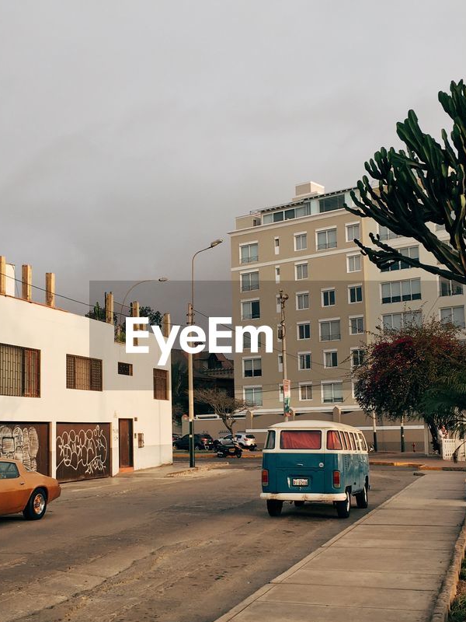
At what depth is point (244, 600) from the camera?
29.1ft

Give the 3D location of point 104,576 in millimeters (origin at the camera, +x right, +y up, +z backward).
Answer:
(-1782, -3681, -10790)

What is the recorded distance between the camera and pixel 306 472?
55.7 ft

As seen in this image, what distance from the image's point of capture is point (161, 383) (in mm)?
40257

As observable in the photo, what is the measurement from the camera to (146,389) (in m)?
38.3

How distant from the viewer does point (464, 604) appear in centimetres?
869

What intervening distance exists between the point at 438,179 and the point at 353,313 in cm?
5408

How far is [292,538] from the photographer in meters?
14.4

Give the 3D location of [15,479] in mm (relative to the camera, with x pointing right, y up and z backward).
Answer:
(-4687, -3633, -16783)

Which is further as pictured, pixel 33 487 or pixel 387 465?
pixel 387 465

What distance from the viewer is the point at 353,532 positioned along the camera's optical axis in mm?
14226

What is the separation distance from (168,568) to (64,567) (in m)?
1.55

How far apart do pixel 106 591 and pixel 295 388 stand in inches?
2431

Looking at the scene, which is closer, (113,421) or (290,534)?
(290,534)

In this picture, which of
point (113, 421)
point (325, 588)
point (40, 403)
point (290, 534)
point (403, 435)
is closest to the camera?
point (325, 588)

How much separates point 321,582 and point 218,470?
26570 mm

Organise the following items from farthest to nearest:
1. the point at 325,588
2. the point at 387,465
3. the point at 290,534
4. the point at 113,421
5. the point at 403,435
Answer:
the point at 403,435
the point at 387,465
the point at 113,421
the point at 290,534
the point at 325,588

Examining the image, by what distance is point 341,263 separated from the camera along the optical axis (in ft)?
234

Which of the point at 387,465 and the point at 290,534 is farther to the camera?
the point at 387,465

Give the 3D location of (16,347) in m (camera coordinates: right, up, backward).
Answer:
(-7.78, -1.33, -28.09)

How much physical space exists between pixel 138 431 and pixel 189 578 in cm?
2685

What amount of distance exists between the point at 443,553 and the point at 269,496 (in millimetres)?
5690

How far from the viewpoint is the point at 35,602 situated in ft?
30.4
